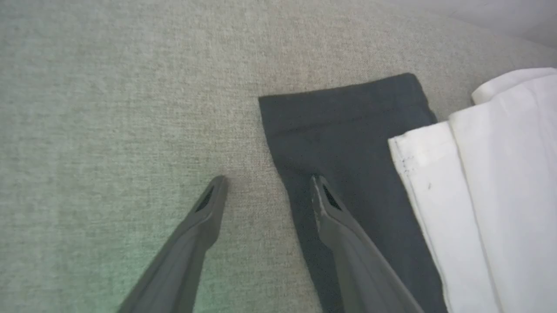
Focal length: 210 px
Tell me the distance between the point at (143, 137) and the cuff near (343, 108). Answer: Approx. 10.3 cm.
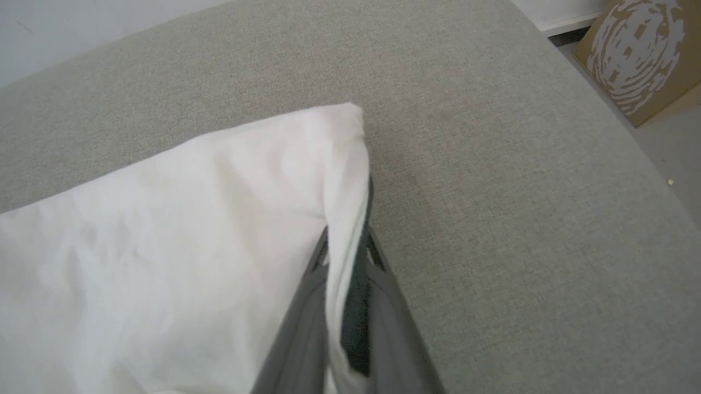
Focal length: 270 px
Tell me the distance between the point at (55, 13) and the garment near (165, 245). Answer: Approx. 43.1 cm.
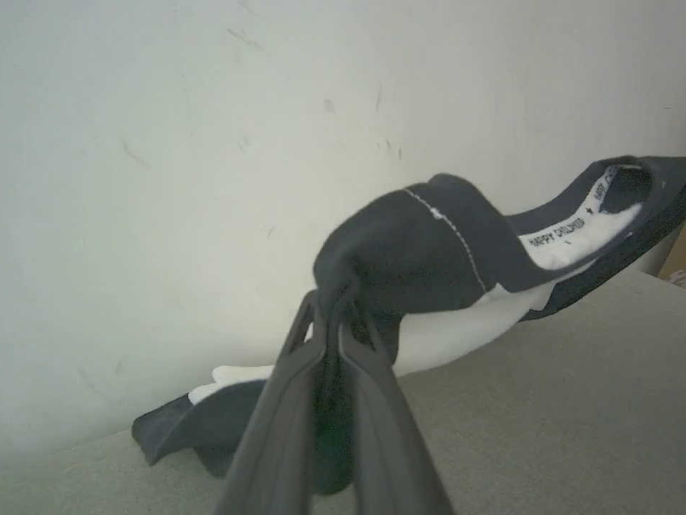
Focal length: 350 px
Tell me the distance between the point at (643, 332) and the point at (82, 438). Answer: Approx. 67.2 cm.
